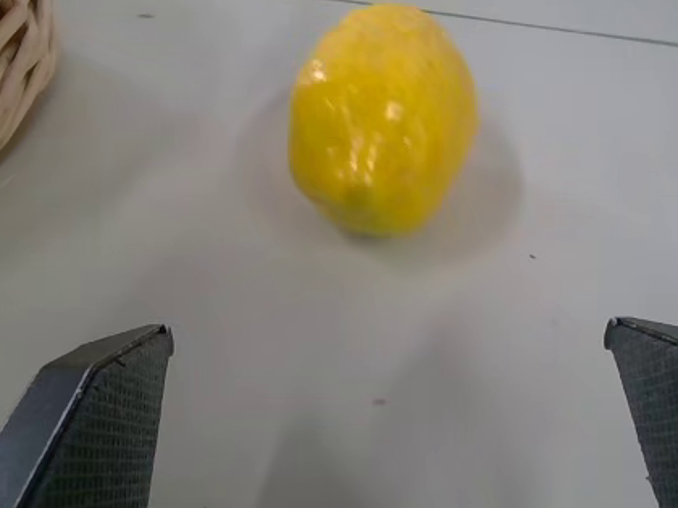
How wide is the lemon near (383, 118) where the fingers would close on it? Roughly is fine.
approx. 5 centimetres

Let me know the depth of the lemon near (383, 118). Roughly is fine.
approx. 15 centimetres

